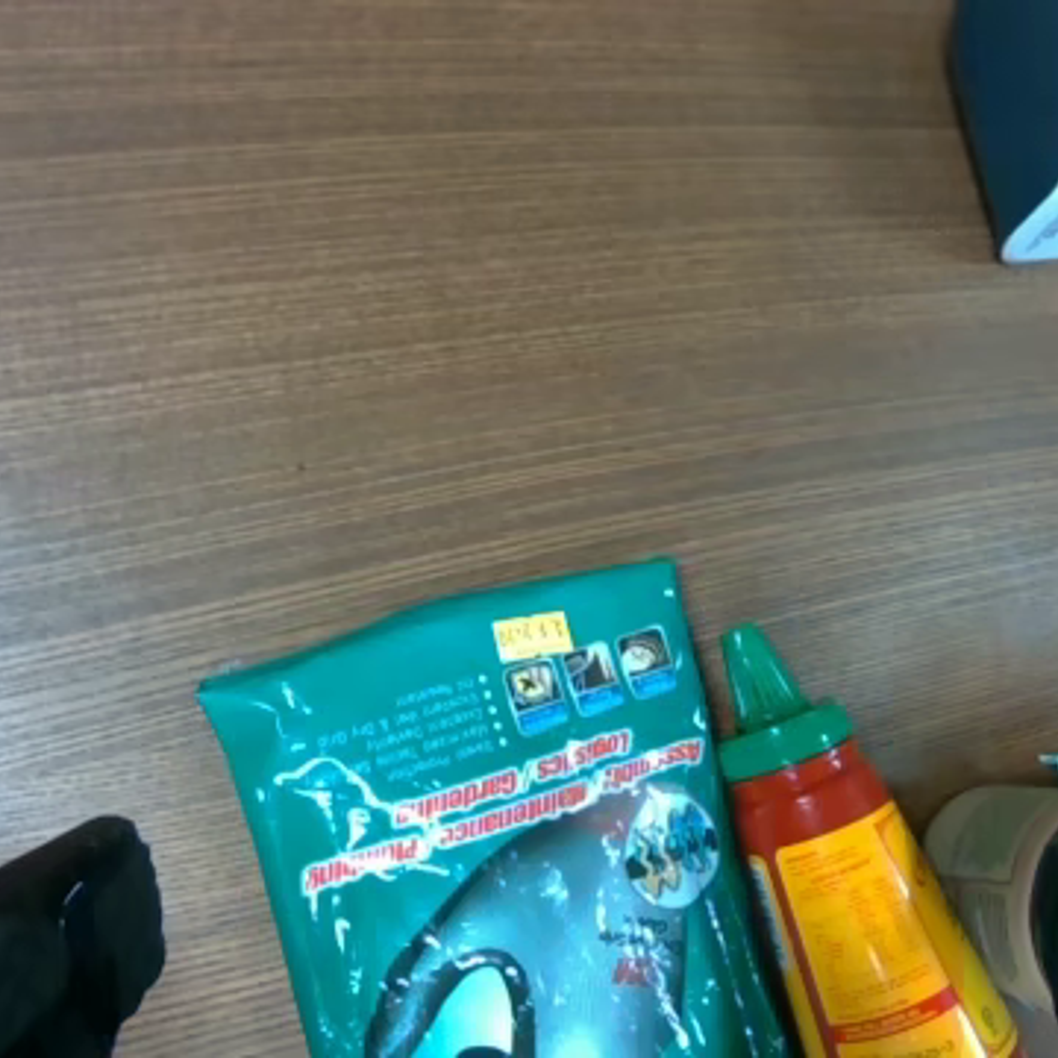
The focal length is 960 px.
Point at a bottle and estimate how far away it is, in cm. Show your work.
Pixel: (894, 997)
Edges: (763, 903), (905, 827)
Span in the image = sqrt((905 - 763)^2 + (903 - 827)^2) = 161 px
True span ≈ 4.6 cm
Distance = focal length * true span / span in the image = 960 * 4.6 / 161 = 27.4 cm
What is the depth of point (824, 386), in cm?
34.1
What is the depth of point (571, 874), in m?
0.27
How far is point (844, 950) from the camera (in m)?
0.26
